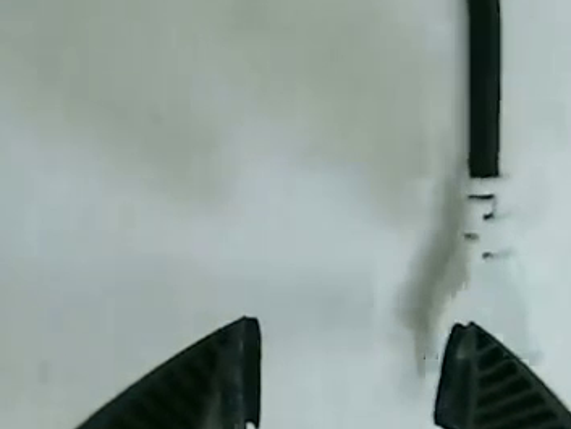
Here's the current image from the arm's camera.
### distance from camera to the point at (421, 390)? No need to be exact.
about 6 in

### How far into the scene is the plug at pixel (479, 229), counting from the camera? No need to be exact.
about 5 in

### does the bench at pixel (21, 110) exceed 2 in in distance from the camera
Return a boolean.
true

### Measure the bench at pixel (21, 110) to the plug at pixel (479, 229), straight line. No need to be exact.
about 3 in

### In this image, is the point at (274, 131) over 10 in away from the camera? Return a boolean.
false

